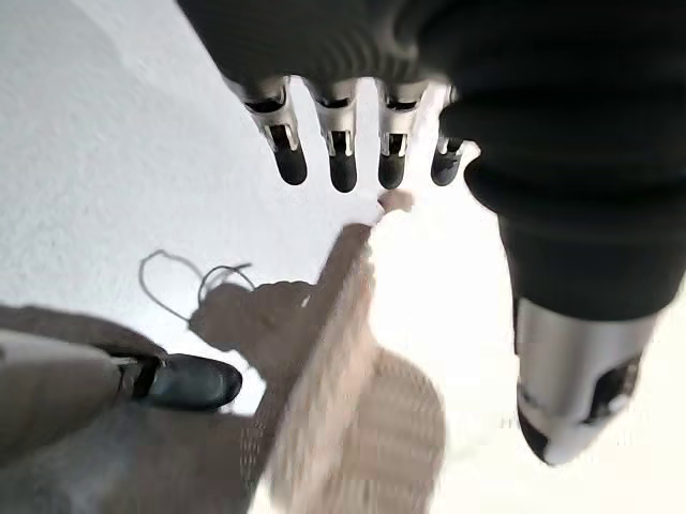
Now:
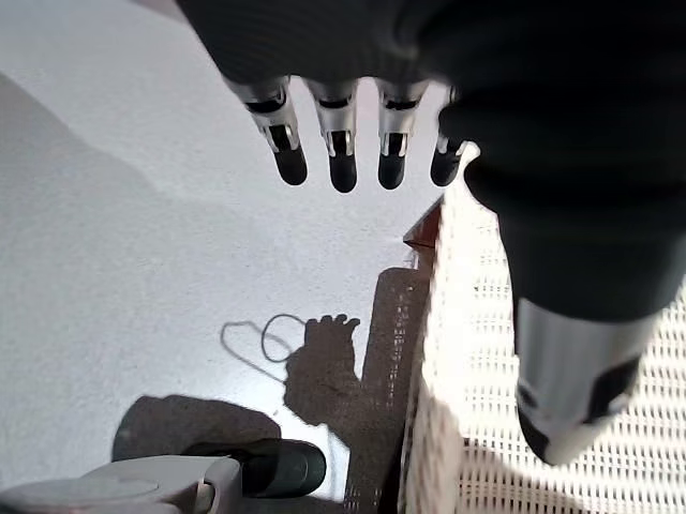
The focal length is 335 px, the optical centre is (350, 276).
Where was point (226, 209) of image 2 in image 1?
[206, 108]
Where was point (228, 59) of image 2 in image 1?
on the gripper
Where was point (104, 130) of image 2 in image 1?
out of view
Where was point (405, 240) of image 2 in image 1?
[380, 200]
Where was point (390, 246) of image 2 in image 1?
[362, 204]
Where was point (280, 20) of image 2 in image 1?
on the gripper
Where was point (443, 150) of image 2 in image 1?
on the gripper
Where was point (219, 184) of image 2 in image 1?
[204, 80]
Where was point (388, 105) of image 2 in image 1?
on the gripper
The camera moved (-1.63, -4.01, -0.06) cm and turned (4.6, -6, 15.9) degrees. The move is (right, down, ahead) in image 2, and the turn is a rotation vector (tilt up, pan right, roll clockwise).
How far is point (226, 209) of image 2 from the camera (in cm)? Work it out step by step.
Same point in image 1: (206, 108)
Lens distortion: small
Without the rotation = (206, 108) rotated by (-4.6, 6, -15.9) degrees = (216, 184)
Parallax in y = 184 - 209 = -25 px
Pixels from centre = 184 - 276 = -92 px
Depth = (focal length * move down - pixels from centre * move ahead) / parallax = (335 * (-4.01) - (-92) * (-0.06)) / (-25) = (-1343.35 - 5.52) / (-25) = -1348.87 / (-25) = 54.0 cm
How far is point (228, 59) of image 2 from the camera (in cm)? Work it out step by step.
Same point in image 1: it moves with the camera, so can't triangulate
Estimated depth: about 7.5 cm
